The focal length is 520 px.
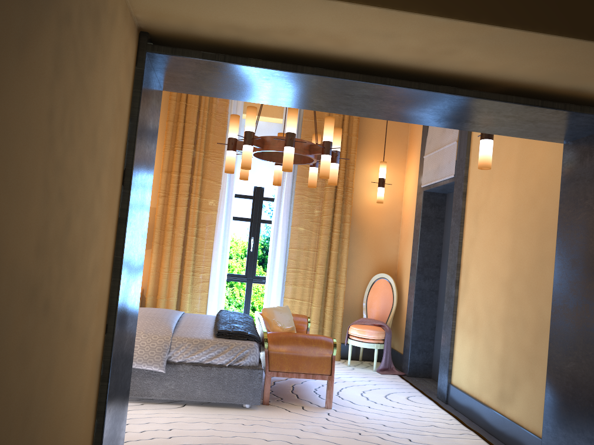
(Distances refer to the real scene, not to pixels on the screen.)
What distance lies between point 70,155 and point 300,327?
4458mm

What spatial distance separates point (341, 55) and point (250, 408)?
2.89 metres

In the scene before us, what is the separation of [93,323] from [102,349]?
0.26m

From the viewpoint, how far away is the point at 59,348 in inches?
64.9

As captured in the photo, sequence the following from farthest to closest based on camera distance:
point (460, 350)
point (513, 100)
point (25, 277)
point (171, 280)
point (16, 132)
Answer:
point (171, 280)
point (460, 350)
point (513, 100)
point (25, 277)
point (16, 132)

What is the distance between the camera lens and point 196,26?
7.44 ft

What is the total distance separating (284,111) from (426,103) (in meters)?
4.14

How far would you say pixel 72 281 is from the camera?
173 cm

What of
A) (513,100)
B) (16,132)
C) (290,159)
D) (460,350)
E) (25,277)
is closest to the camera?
(16,132)

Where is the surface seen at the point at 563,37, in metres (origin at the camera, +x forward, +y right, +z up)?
(2.04, 1.04, 0.72)

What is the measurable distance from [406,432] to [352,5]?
315 cm

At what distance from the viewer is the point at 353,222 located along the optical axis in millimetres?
6805

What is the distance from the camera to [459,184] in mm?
5143

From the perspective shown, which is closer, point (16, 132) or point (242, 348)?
point (16, 132)

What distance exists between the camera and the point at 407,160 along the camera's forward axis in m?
6.93

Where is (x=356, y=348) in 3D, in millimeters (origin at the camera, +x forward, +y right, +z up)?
(6704, 772, -1626)

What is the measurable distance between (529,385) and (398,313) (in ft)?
9.71

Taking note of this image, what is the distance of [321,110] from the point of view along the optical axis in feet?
9.93

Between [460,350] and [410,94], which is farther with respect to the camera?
[460,350]

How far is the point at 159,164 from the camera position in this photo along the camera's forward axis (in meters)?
6.53

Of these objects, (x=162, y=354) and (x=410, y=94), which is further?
(x=162, y=354)

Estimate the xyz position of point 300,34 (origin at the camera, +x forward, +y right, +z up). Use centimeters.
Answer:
(224, 1, 80)

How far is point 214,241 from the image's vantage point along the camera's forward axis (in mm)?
6409
